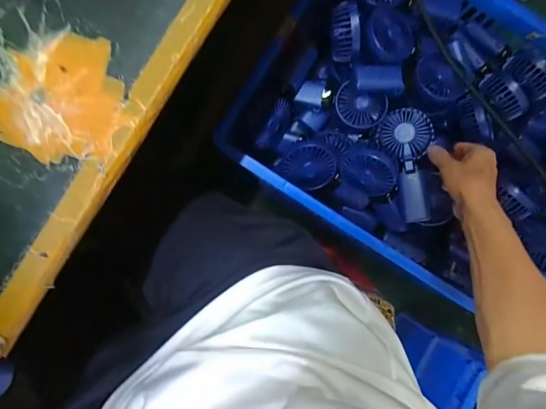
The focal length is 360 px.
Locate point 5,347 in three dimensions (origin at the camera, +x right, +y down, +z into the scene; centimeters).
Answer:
(-17.6, 9.4, 23.5)

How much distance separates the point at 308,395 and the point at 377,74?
19.01 inches

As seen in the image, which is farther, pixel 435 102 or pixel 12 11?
pixel 435 102

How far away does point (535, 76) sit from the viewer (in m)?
0.57

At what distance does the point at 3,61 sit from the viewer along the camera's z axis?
23.2cm

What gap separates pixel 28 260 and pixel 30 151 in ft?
0.24

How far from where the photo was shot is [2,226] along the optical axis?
24.1cm

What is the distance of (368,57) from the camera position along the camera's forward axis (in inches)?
22.59

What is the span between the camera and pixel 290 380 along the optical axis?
309 millimetres

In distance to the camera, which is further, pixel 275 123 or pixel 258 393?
pixel 275 123

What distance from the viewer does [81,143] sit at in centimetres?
23.7

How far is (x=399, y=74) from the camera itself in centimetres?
57.0

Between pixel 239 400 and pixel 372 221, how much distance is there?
16.74 inches

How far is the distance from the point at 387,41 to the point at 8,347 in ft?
1.98

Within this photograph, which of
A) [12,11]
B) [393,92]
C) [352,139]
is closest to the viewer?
[12,11]

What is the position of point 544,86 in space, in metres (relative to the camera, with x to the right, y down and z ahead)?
(0.440, -0.191, 0.578)

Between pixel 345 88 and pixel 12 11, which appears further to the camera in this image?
pixel 345 88

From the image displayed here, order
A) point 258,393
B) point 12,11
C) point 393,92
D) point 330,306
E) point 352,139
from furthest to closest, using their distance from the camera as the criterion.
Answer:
point 352,139 → point 393,92 → point 330,306 → point 258,393 → point 12,11

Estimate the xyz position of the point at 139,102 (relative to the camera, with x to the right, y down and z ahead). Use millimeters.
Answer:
(-90, -68, 240)

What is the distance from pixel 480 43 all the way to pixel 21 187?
696 millimetres

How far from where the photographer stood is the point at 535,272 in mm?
360

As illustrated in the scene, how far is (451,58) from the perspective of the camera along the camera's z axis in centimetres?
60.6

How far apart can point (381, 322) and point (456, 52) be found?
0.47 meters
